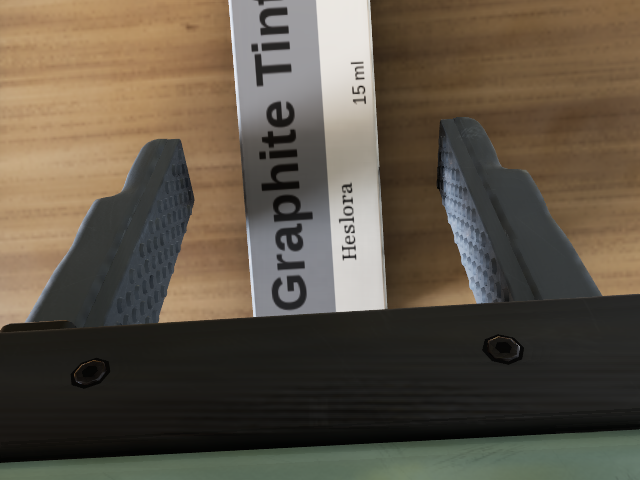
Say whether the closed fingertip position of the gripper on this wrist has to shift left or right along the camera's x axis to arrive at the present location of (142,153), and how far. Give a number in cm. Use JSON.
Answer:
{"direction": "left", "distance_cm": 4.3}

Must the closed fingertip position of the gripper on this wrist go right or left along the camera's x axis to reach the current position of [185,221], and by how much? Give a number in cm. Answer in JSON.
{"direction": "left", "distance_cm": 3.3}

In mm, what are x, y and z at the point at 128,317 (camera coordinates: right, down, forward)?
(-35, 14, 110)

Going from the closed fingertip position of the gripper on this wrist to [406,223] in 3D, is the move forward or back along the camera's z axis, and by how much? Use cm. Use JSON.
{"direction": "forward", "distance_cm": 5.3}

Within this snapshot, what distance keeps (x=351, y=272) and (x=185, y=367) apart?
83mm

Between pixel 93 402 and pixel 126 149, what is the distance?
0.530 feet

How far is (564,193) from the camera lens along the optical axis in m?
0.21

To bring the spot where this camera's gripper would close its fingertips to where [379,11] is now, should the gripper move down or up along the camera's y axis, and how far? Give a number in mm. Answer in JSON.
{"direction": "up", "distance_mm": 59}

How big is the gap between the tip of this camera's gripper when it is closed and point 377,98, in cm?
6.1

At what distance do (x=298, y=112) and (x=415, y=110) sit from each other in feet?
0.25

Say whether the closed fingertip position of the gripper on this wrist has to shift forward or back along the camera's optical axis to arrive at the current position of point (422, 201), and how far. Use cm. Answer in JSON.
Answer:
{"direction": "forward", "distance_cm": 5.2}

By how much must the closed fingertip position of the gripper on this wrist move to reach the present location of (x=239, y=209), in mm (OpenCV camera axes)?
(-27, 10, 54)

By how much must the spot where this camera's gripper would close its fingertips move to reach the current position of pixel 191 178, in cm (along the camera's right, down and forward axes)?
(-4.5, -0.1, 5.4)

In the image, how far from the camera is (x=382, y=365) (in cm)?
7.1

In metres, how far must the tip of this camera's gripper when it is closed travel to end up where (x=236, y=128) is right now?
0.06

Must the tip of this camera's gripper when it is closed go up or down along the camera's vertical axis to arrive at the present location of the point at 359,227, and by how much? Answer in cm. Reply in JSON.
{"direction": "down", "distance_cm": 1.8}

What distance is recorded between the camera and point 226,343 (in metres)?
0.08

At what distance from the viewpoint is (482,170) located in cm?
13.0

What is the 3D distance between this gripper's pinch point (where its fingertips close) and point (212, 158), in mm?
65

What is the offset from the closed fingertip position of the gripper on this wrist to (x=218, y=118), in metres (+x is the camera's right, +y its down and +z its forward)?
(-0.034, -0.022, 0.051)
